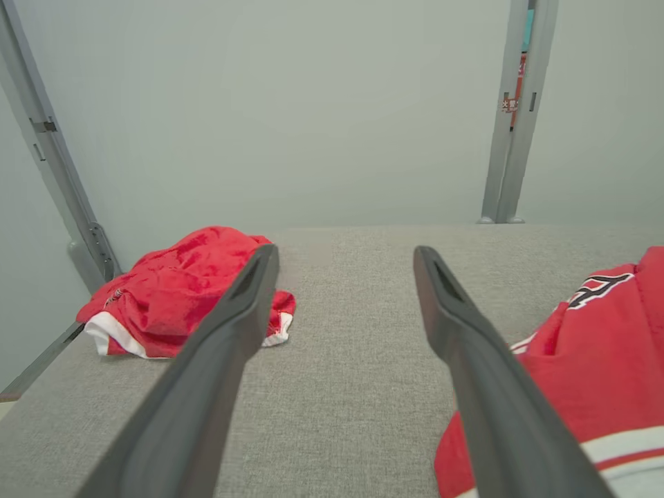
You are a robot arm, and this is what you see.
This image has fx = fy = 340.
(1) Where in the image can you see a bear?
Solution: There isn't a bear in this view.
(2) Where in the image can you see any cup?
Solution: This photo doesn't show any cup.
